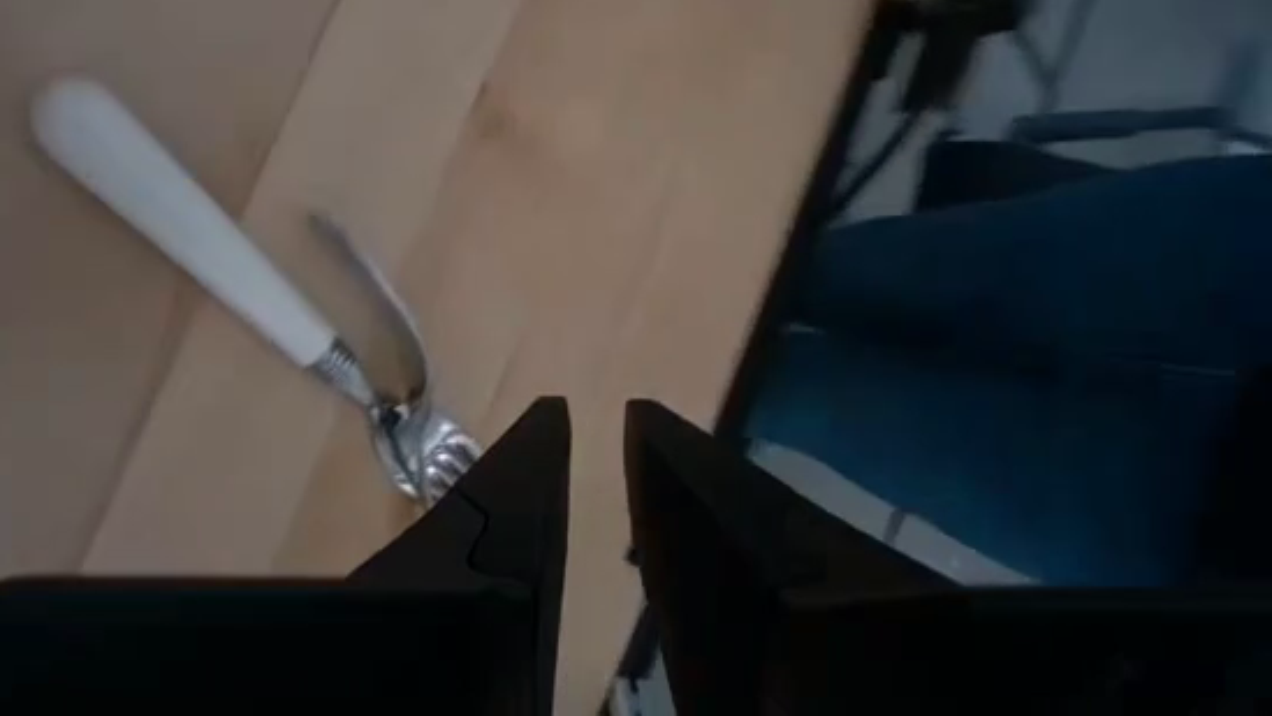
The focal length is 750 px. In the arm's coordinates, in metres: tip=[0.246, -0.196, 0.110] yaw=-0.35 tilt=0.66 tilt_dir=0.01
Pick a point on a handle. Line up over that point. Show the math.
Handle: at (96, 137)
Where the gripper would land: (323, 335)
Error right in the image ≈ -0.050 m
Error up in the image ≈ 0.050 m
Image right, in the arm's axes = (cos(yaw), sin(yaw)) = (cos(-0.35), sin(-0.35)) = (0.939, -0.343)
Image up, in the arm's axes = (-sin(yaw), cos(yaw)) = (0.343, 0.939)
Move = error right · image right + error up · image up = -0.050 · (0.939, -0.343) + 0.050 · (0.343, 0.939) = (-0.030, 0.064) m
New position = tip + move = (0.246, -0.196) + (-0.030, 0.064) = (0.216, -0.132) m
Length of the move = √((-0.030)² + 0.064²) = 0.071 m
Lined up before moving (within 0.02 m)? 0.071 ≥ 0.02, so no
